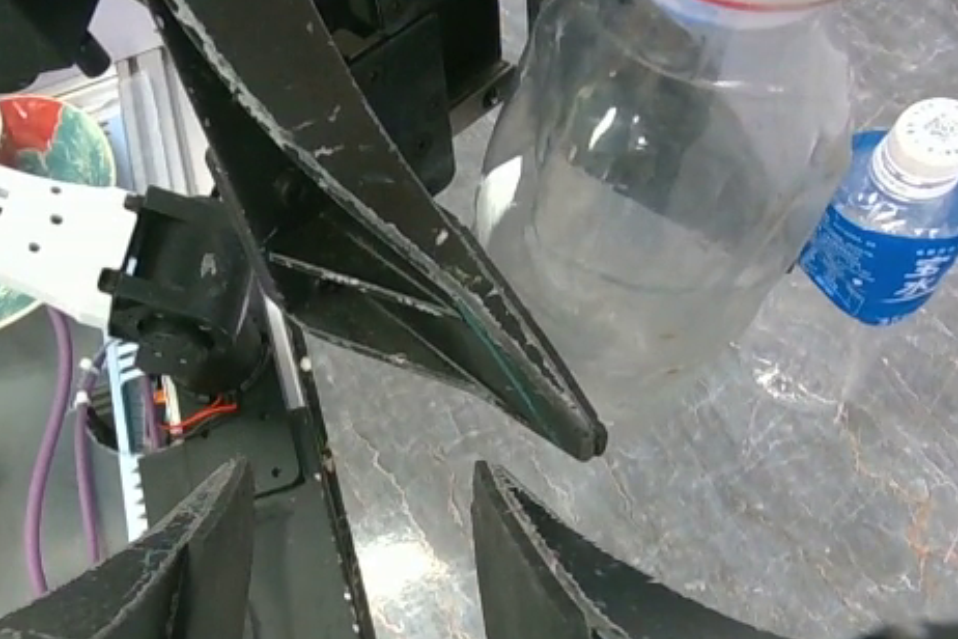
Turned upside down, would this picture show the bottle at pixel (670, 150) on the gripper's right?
no
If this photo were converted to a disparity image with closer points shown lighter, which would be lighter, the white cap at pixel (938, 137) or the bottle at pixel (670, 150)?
the bottle
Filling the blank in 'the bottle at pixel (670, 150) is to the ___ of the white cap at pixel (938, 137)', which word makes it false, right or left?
right
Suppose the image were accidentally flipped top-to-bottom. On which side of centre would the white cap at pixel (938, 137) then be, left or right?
right
